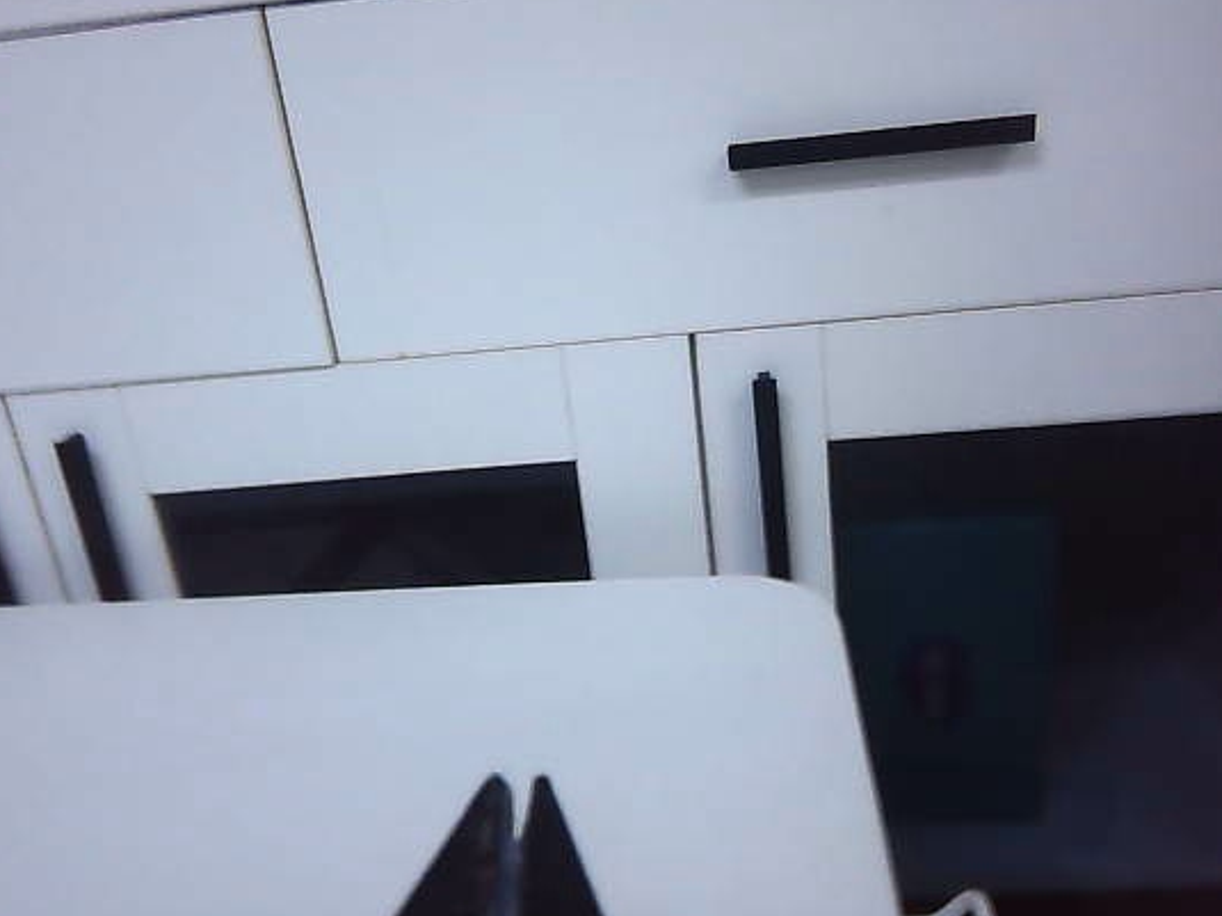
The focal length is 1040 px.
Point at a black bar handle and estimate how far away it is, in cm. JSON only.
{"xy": [1019, 126], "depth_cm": 50.7}
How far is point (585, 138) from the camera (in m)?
0.533
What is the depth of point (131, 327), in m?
0.586
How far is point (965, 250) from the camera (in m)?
0.540
